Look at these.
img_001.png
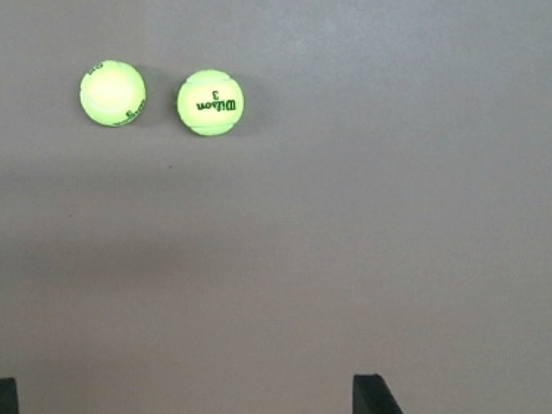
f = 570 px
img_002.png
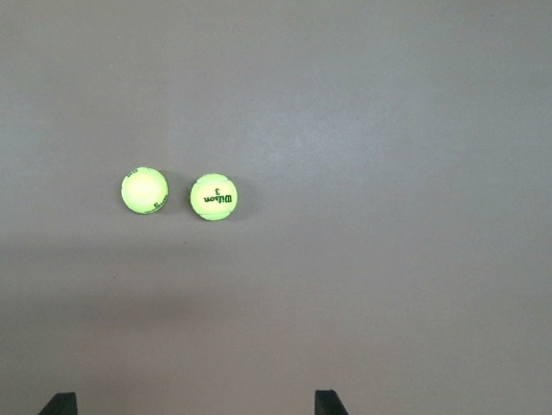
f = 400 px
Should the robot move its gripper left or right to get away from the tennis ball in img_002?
Right
